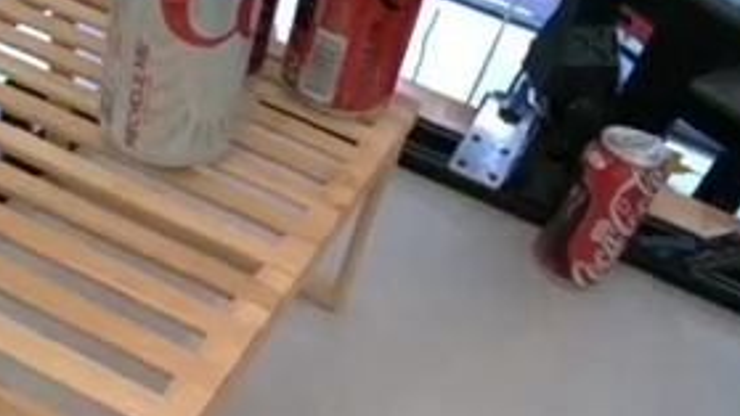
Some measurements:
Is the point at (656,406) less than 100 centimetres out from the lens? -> yes
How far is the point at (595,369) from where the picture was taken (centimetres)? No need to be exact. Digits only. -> 66
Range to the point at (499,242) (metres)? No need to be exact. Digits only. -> 0.75
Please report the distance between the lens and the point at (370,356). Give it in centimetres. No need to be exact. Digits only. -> 60
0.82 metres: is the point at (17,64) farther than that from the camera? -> no
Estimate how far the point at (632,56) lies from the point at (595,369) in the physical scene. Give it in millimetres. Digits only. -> 550
